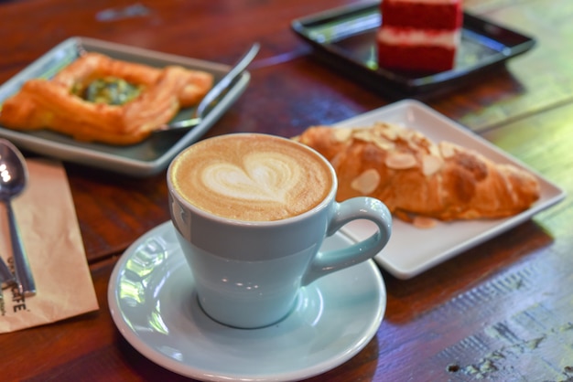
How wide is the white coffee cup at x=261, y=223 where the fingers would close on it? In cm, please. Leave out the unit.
10.2

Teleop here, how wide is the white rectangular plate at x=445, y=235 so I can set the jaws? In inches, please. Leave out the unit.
5.6

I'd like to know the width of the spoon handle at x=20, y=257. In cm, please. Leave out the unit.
0.8

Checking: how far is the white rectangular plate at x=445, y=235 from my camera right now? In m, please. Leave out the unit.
0.618

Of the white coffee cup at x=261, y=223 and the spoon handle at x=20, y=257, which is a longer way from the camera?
spoon handle

